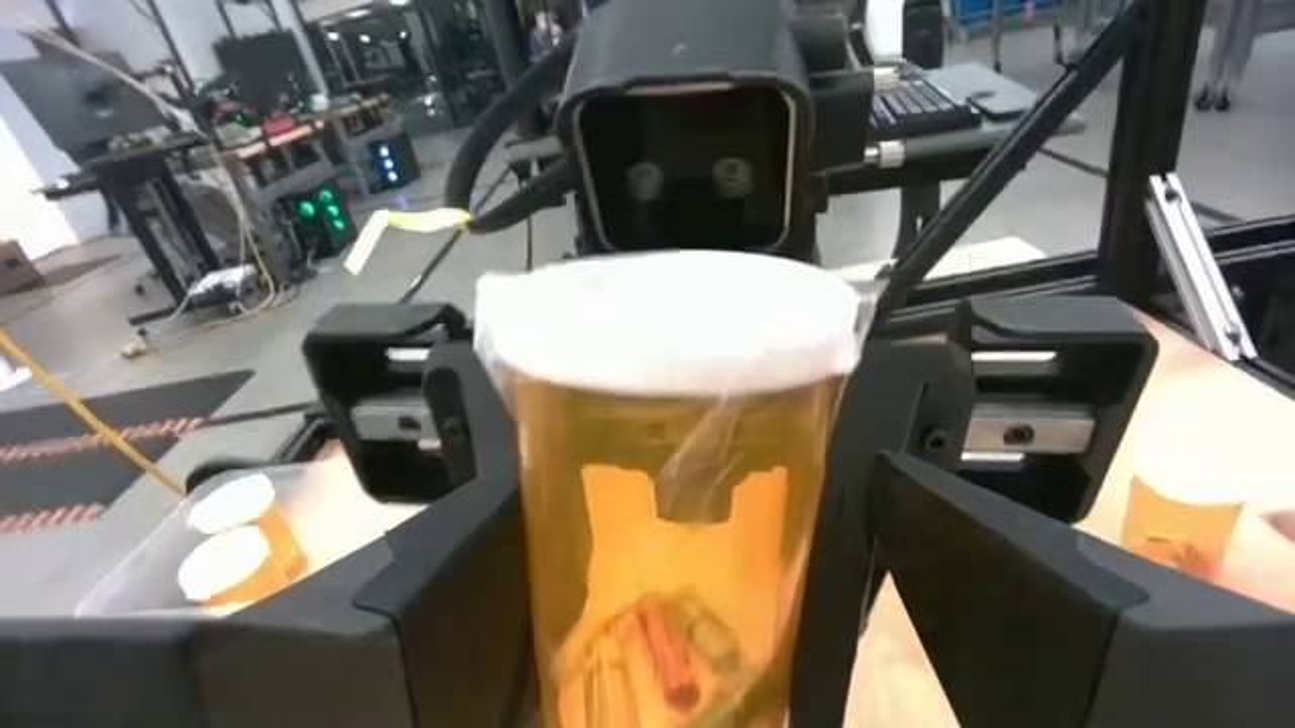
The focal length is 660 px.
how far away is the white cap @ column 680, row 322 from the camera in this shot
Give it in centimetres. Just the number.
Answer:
6.8
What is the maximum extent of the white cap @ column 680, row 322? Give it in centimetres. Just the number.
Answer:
4.2
